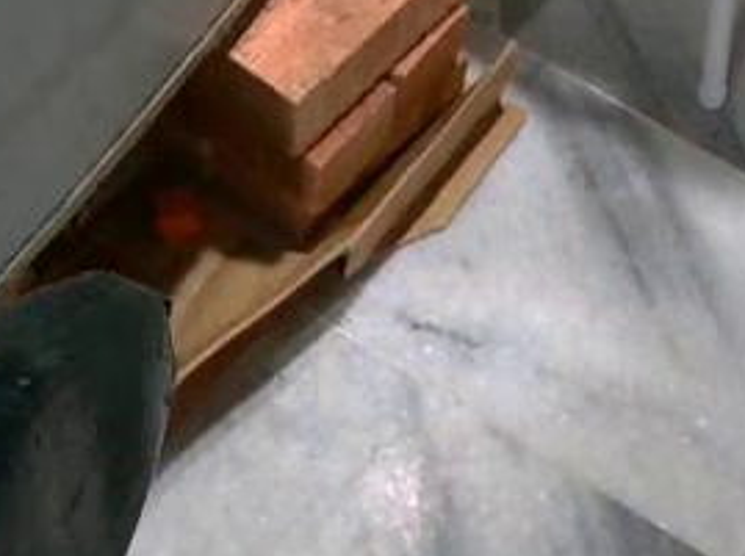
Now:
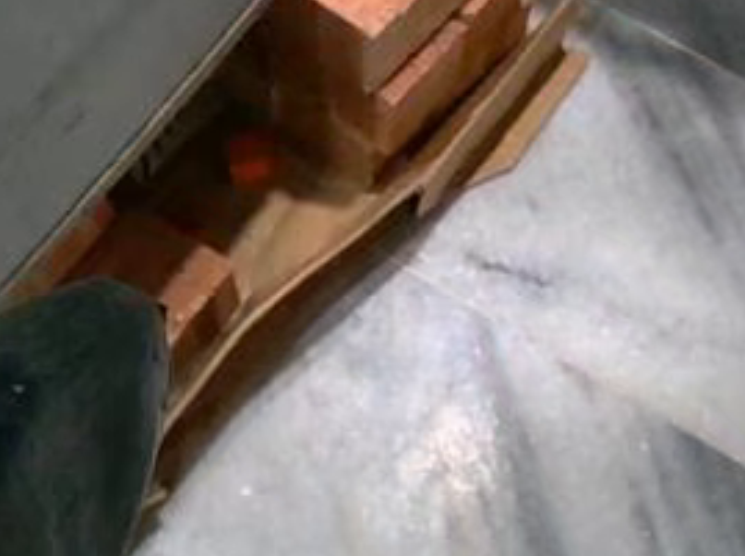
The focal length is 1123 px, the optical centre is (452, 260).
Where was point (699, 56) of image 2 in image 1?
[637, 114]
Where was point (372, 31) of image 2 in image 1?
[295, 97]
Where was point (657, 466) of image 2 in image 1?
[583, 533]
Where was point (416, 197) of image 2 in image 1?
[343, 259]
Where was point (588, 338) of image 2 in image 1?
[517, 402]
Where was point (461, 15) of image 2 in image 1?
[390, 77]
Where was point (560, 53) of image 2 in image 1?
[498, 110]
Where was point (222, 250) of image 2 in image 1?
hidden
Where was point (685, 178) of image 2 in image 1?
[619, 238]
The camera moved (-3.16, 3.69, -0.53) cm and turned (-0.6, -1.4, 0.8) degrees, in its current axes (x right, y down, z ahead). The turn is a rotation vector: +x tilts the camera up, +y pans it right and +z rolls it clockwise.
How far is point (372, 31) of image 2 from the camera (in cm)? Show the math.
Match in image 1: (295, 97)
Lens distortion: small
Corrected for the turn = (295, 97) rotated by (0.6, 1.4, -0.8) degrees = (320, 88)
Disparity in y = 88 - 31 = 57 px
Pixels from centre = 88 - 260 = -172 px
Depth = (focal length · move down - pixels from centre · move ahead) / disparity = (1123 · 3.69 - (-172) · (-0.53)) / 57 = (4143.87 - 91.16) / 57 = 4052.71 / 57 = 71.1 cm
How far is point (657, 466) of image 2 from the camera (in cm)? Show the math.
Match in image 1: (583, 533)
Lens distortion: small
Corrected for the turn = (583, 533) rotated by (0.6, 1.4, -0.8) degrees = (614, 519)
Disparity in y = 519 - 466 = 53 px
Pixels from centre = 519 - 260 = 259 px
Depth = (focal length · move down - pixels from centre · move ahead) / disparity = (1123 · 3.69 - 259 · (-0.53)) / 53 = (4143.87 - (-137.27)) / 53 = 4281.14 / 53 = 80.8 cm
